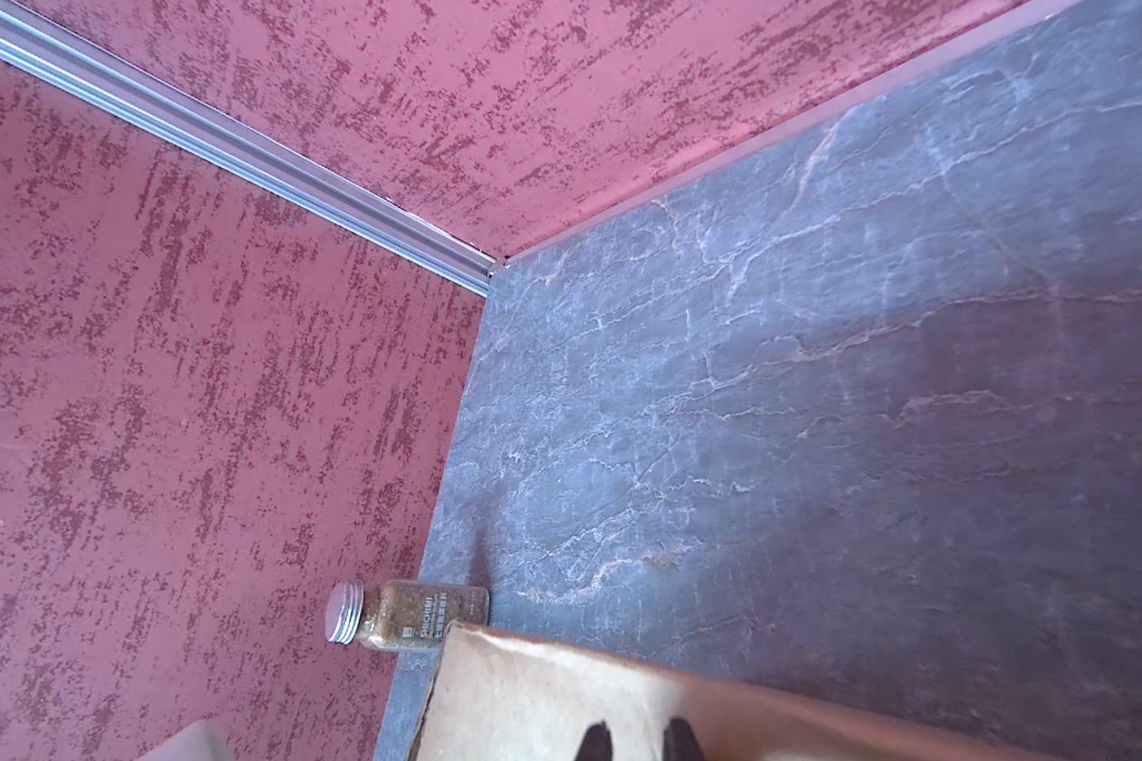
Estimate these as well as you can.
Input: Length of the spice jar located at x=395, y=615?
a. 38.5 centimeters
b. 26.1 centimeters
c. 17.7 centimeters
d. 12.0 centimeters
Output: d
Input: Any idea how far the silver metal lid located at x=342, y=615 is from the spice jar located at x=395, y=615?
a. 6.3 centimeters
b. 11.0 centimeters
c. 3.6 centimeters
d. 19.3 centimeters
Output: c
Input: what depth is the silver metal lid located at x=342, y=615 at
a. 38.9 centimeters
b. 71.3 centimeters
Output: a
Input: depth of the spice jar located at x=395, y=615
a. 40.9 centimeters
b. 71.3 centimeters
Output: a
